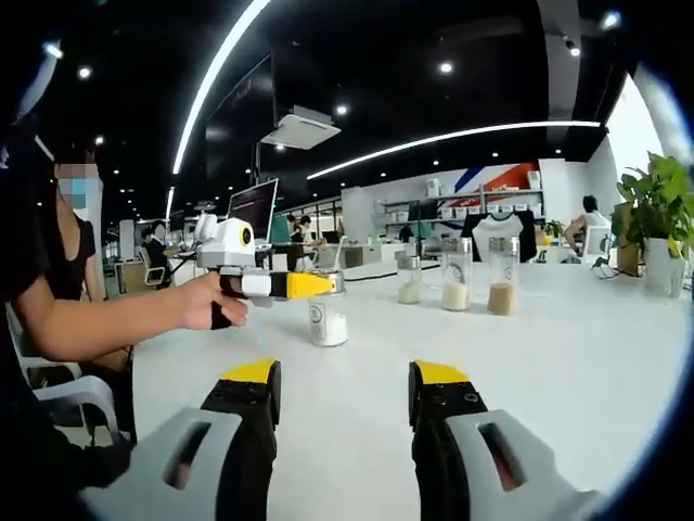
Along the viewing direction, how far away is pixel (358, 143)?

424 cm

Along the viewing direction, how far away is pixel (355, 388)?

18 cm

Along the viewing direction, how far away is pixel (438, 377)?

8 cm

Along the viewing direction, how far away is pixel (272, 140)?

311 cm

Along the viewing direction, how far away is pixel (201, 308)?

24 cm

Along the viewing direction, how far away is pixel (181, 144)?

251 cm

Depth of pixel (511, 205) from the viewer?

374 cm

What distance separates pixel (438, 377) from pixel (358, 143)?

482 cm

